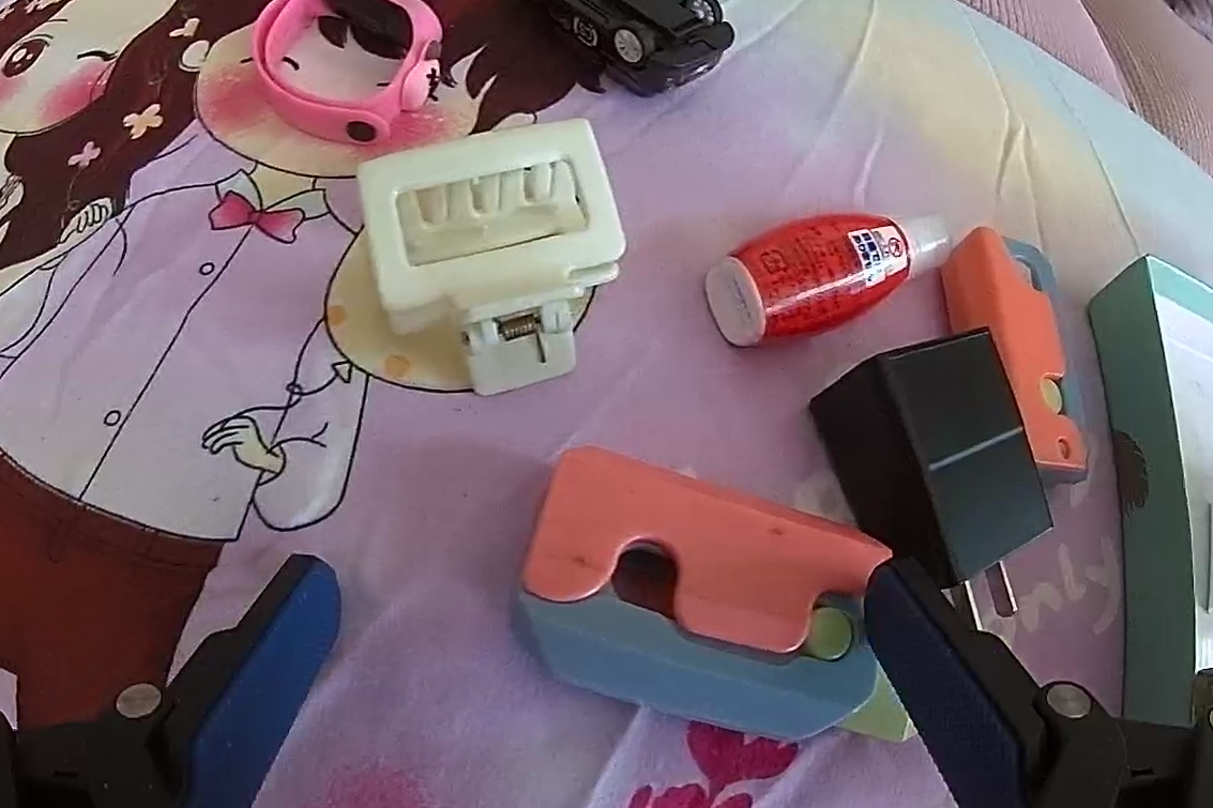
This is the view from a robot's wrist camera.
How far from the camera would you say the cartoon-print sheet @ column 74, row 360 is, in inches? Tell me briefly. The depth is 4.7 inches.
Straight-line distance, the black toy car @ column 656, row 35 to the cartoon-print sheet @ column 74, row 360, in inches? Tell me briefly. Approximately 6.6 inches.
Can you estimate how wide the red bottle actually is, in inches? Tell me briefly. It's about 1.0 inches across.
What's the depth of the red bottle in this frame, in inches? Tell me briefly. That's 5.5 inches.
